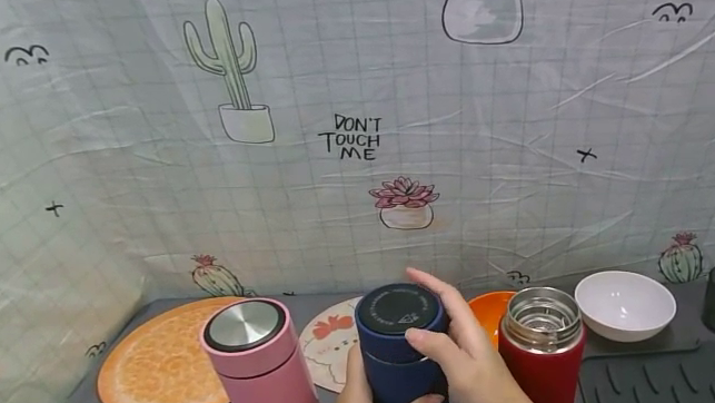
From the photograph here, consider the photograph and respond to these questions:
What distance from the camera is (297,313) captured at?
0.772 meters

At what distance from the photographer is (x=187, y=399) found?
59.7 centimetres

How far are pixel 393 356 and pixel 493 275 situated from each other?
1.206ft

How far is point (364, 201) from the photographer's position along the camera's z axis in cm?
65.2

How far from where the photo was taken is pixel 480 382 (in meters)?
0.314

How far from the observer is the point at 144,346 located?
2.276ft

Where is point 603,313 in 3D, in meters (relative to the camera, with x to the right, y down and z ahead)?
(0.301, 0.151, 0.596)

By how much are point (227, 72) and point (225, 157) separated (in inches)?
4.35

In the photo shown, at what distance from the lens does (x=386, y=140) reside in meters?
0.605

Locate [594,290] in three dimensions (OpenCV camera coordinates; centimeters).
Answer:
(28.6, 11.7, 59.3)

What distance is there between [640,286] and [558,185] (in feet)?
0.543

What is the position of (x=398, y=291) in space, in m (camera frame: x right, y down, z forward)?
(0.030, 0.074, 0.385)

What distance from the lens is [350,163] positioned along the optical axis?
62.7 cm

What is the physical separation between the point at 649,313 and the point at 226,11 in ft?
1.922

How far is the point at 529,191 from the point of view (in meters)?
0.613

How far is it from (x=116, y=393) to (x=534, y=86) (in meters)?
0.603

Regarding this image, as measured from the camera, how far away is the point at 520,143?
57.9cm

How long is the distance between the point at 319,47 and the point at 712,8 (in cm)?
38.4
